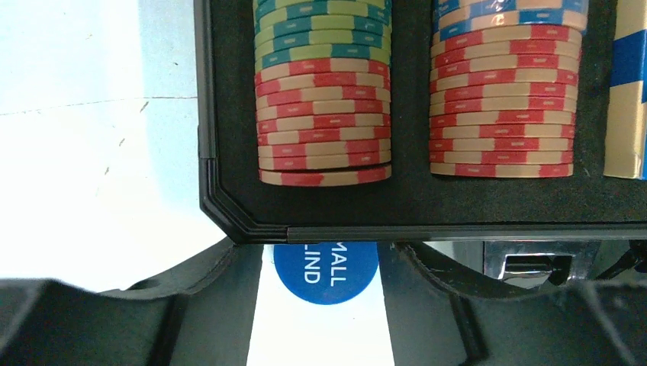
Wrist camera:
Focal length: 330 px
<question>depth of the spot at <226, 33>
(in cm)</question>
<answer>Somewhere near 9.4cm.</answer>
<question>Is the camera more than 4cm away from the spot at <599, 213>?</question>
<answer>Yes</answer>
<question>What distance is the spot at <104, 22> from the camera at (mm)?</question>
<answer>142mm.</answer>
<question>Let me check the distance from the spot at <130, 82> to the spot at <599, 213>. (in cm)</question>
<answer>Around 18.4cm, point to point.</answer>
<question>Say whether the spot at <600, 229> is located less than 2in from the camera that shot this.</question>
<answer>No</answer>
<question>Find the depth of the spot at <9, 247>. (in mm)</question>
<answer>It's roughly 154mm from the lens.</answer>
